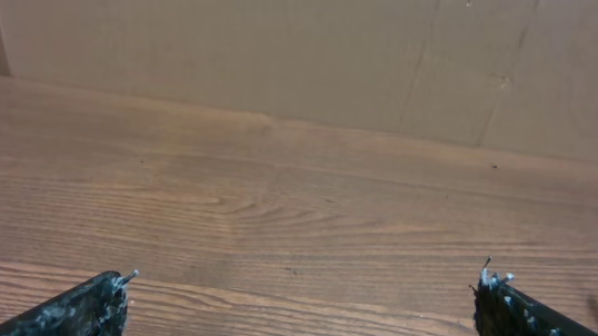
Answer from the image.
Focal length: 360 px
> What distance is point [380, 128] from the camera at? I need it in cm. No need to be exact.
62 cm
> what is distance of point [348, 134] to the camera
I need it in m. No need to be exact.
0.59 m
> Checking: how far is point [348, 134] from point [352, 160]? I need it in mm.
89 mm
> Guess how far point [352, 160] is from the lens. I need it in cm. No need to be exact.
52 cm
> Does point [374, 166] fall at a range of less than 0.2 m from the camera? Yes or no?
no
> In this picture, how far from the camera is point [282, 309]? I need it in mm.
288 mm
